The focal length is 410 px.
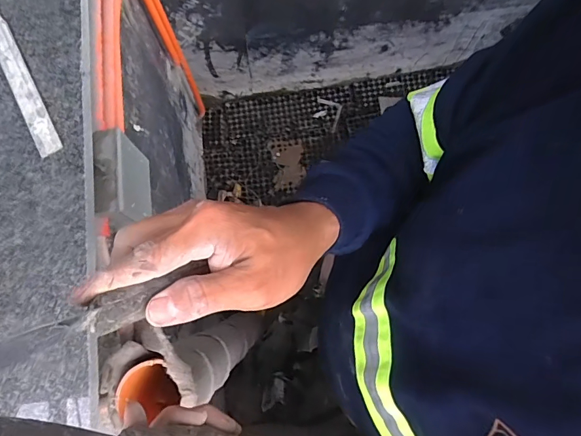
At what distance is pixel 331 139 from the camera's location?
164.1cm

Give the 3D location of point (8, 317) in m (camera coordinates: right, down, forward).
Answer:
(-0.277, 0.098, 0.385)

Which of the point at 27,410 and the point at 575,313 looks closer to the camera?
the point at 575,313

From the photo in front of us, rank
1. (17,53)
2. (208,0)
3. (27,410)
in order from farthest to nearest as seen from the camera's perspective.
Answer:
(208,0) → (17,53) → (27,410)

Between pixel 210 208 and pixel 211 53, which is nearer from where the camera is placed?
pixel 210 208

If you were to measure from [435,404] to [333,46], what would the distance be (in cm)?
137.5

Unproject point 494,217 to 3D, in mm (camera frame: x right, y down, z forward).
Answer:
(111, 0, 227)

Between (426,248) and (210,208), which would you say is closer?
(210,208)

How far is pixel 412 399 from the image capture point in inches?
11.67

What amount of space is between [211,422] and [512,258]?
22.1 centimetres

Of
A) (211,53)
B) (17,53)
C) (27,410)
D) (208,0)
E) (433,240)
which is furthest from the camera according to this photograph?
(211,53)

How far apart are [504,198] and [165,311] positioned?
193mm

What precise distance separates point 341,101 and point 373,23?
0.366 metres

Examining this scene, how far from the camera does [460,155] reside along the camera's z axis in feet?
0.899

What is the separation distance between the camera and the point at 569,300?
19.0 centimetres

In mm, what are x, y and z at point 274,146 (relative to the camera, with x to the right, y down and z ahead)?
(-64, -287, 1620)

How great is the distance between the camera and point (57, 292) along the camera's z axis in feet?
1.291

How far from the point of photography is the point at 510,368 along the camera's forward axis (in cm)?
22.1

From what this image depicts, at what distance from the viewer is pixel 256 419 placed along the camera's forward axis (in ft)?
4.349

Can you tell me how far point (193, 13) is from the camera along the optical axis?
1196 mm

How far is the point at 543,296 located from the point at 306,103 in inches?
61.20

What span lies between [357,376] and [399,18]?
4.287 ft

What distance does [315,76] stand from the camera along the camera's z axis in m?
1.602
